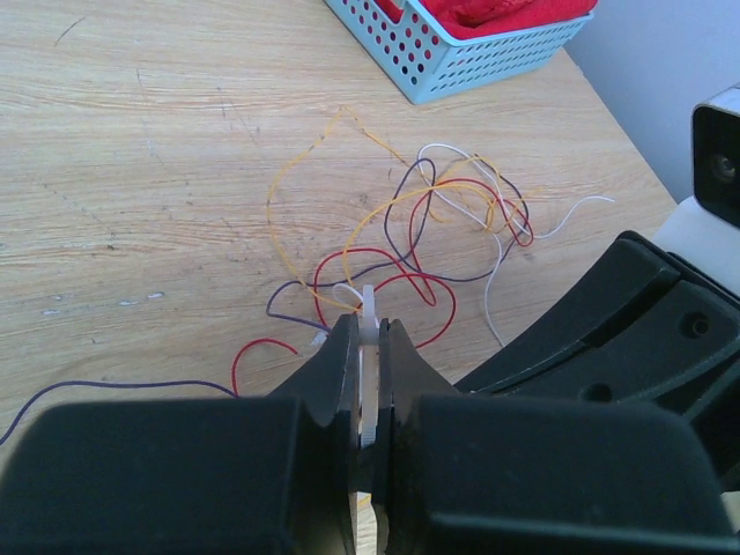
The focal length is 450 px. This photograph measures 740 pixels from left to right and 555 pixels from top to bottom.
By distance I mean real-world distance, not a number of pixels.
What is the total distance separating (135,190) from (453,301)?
0.245 m

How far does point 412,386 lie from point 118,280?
0.243m

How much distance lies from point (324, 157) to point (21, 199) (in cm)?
21.3

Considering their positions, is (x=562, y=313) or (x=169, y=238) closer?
(x=562, y=313)

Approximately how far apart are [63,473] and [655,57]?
0.807 meters

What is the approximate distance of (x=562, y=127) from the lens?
0.561 meters

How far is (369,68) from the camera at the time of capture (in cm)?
46.7

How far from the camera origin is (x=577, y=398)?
0.455ft

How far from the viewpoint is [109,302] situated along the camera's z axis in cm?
26.1

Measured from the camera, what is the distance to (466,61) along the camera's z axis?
0.441 m

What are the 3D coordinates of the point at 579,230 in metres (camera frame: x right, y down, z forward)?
(0.220, -0.050, 0.473)

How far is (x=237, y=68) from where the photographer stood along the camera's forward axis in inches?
15.49

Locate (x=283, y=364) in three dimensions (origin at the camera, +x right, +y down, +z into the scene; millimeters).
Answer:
(-55, 54, 285)

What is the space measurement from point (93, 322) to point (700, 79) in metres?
0.743

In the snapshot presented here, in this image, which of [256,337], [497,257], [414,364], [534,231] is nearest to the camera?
[414,364]

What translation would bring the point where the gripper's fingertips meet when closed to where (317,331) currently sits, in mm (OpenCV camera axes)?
(-29, 18, 155)

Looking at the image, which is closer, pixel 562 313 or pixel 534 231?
pixel 562 313

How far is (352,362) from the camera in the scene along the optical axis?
101 millimetres

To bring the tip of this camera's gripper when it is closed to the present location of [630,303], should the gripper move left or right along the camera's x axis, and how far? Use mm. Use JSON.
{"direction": "right", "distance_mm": 90}

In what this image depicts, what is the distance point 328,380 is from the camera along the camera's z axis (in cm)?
9.0

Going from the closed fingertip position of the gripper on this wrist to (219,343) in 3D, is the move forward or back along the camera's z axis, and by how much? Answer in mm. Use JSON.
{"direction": "forward", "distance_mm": 125}

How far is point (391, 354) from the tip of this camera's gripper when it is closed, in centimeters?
4.5

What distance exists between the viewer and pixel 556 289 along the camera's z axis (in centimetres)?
41.7

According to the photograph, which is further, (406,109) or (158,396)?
(406,109)

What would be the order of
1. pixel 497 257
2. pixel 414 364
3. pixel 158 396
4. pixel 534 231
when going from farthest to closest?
pixel 534 231, pixel 497 257, pixel 158 396, pixel 414 364

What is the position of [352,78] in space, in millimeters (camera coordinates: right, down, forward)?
(-18, -200, 449)

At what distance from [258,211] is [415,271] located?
13.0cm
